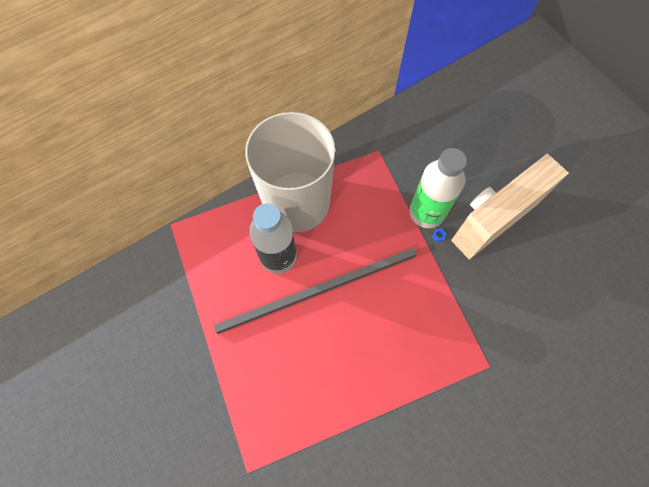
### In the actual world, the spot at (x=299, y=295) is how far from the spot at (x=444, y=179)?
23 centimetres.

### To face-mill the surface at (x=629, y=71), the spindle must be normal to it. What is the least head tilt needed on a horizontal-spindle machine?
0°.

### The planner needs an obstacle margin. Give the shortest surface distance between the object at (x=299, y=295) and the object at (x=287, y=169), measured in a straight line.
8 centimetres.

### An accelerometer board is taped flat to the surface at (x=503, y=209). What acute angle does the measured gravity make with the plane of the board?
90°.

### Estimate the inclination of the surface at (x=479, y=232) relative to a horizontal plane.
90°.

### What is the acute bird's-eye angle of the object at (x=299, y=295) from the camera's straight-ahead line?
68°.

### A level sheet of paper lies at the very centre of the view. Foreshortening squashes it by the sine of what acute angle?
69°.

